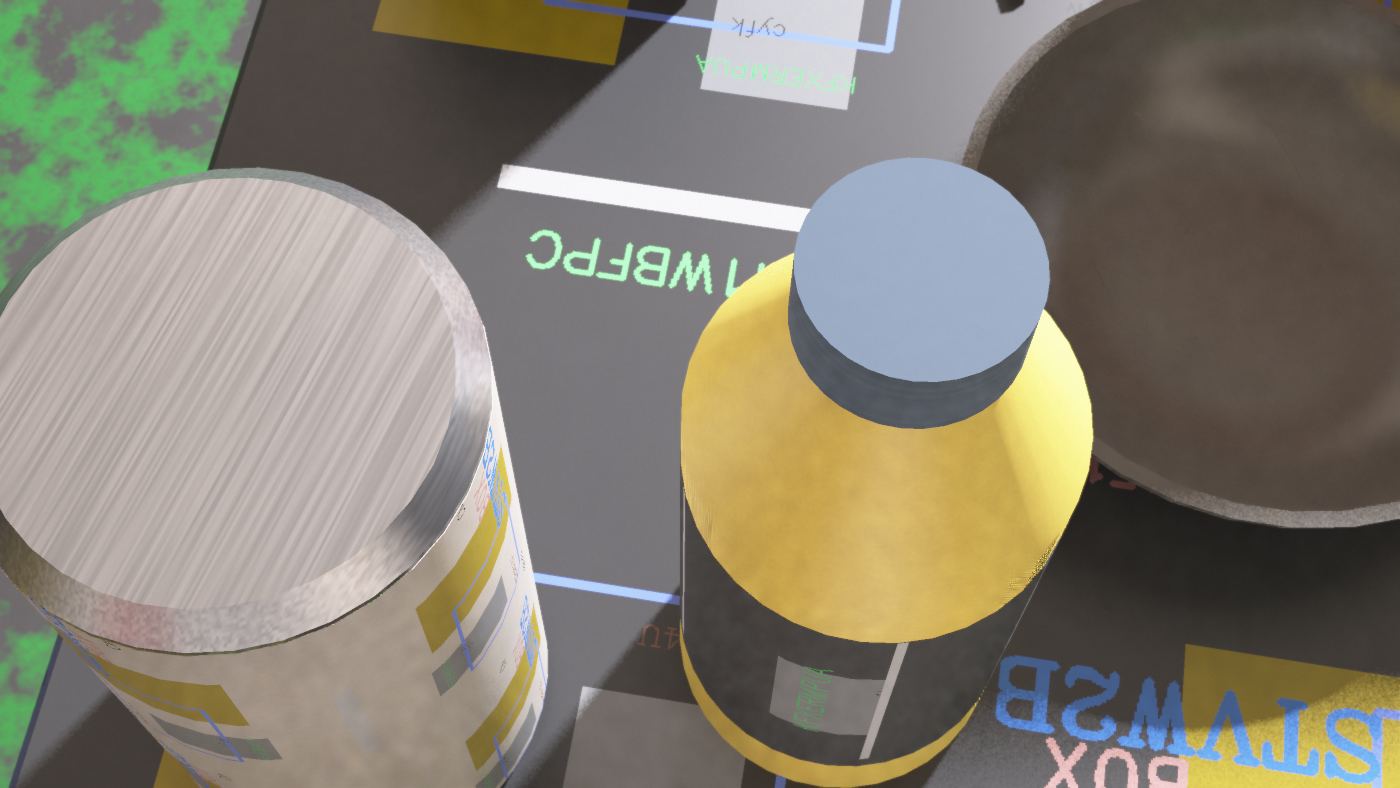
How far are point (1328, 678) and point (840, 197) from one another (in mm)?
169

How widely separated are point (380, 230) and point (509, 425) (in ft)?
0.411

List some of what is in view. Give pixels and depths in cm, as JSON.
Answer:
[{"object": "bottle", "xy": [874, 474], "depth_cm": 23.8}, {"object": "can", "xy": [272, 486], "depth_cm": 22.8}]

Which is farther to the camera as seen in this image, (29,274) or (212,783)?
(212,783)

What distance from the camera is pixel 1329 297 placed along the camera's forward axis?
1.229 feet

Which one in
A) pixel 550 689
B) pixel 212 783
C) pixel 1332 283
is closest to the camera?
pixel 212 783

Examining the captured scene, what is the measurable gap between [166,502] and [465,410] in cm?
3.7

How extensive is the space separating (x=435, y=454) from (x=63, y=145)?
1170 millimetres

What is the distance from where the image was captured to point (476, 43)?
15.87 inches

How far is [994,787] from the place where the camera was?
0.337 m

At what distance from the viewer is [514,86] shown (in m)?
0.399

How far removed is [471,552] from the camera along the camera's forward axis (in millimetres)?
246

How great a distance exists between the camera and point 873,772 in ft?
1.080

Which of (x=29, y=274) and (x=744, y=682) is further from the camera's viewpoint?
(x=744, y=682)

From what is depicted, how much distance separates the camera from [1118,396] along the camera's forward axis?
1.192 feet

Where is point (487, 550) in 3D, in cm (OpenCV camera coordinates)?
(-2.8, 2.1, 25.4)

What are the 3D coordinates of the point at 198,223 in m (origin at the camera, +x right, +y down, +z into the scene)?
(-0.063, -0.022, 0.243)

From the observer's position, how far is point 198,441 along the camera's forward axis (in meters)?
0.230
